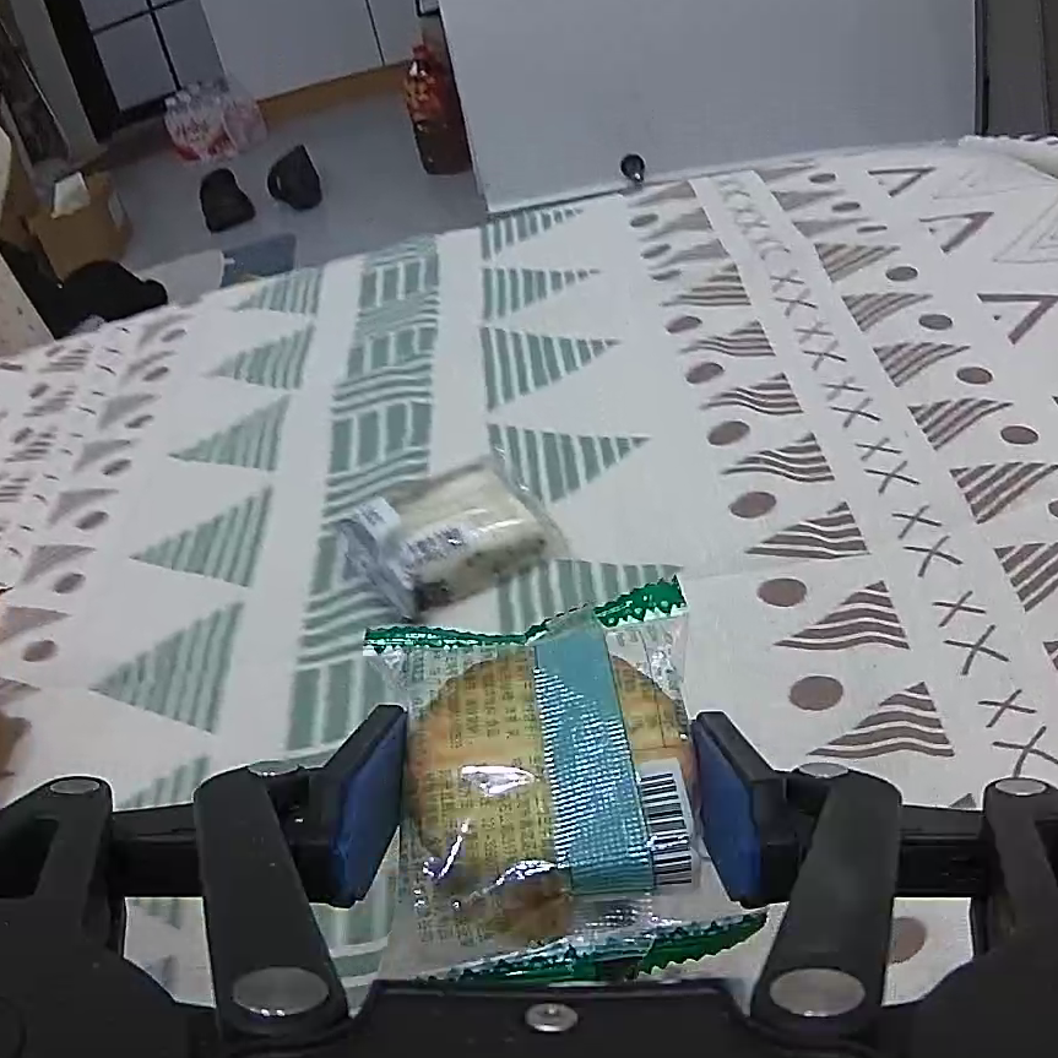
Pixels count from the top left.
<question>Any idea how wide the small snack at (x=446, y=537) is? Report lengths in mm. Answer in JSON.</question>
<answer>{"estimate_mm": 72}</answer>
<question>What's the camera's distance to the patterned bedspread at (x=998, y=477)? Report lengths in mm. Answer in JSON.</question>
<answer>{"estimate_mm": 340}</answer>
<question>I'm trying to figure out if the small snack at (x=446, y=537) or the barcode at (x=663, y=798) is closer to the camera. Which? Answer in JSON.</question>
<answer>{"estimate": "barcode"}</answer>
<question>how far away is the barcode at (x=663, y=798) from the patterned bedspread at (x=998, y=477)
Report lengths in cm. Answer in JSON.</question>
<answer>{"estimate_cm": 27.8}</answer>
